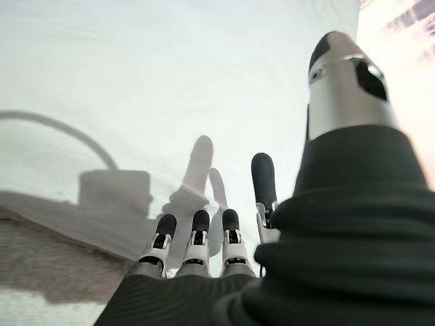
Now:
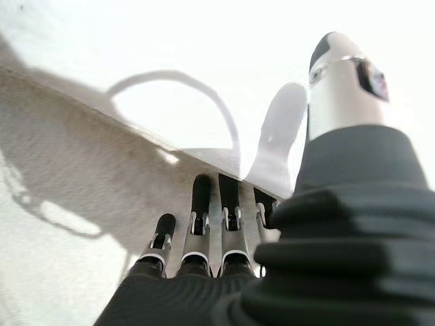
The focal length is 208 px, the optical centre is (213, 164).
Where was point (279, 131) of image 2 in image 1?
[86, 180]
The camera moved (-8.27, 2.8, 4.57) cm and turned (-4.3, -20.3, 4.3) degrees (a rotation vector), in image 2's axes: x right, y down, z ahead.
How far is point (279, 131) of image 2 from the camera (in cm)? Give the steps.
Match in image 1: (86, 180)
Lens distortion: small
Without the rotation = (86, 180) rotated by (4.3, 20.3, -4.3) degrees = (173, 169)
Parallax in x = 173 - 279 = -106 px
Pixels from centre = 173 - 213 = -40 px
Depth = (focal length * move right - pixels from centre * move ahead) / parallax = (208 * (-8.27) - (-40) * 4.57) / (-106) = (-1720.16 - (-182.8)) / (-106) = -1537.36 / (-106) = 14.5 cm
